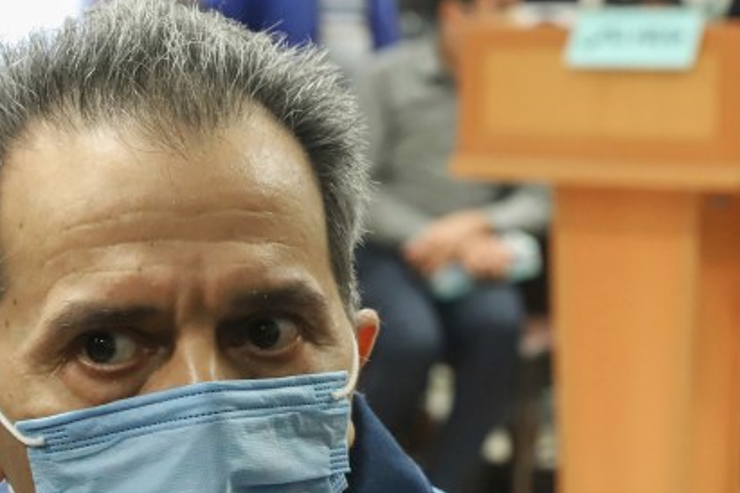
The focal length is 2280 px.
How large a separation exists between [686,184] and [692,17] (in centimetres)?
27

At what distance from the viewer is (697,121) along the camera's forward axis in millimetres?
3687

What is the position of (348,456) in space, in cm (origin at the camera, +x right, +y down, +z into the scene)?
(-1, 12, 128)

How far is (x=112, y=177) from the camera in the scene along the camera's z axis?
4.06ft

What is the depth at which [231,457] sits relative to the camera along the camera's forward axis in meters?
1.21

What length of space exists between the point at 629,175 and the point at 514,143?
0.26 meters

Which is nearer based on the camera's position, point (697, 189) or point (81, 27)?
point (81, 27)

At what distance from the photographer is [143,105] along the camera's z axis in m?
1.24

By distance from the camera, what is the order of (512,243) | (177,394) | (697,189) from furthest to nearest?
1. (512,243)
2. (697,189)
3. (177,394)

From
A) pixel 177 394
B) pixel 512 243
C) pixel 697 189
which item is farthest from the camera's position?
pixel 512 243

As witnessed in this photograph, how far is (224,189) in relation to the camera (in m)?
1.24

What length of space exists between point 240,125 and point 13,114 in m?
0.13

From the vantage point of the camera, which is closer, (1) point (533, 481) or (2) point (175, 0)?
(2) point (175, 0)

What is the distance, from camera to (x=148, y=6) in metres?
1.30

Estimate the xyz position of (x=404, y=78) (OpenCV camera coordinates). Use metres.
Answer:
(0.08, -0.40, 5.43)

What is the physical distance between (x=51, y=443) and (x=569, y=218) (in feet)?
8.78

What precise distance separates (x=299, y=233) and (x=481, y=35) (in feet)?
8.87

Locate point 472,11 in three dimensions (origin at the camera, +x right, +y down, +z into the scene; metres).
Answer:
(0.24, -0.56, 5.40)

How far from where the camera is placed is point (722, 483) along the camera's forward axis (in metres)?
3.95

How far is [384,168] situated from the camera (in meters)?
5.42

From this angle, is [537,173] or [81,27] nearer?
[81,27]

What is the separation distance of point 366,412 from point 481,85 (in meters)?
2.70

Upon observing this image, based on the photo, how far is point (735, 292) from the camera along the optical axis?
158 inches
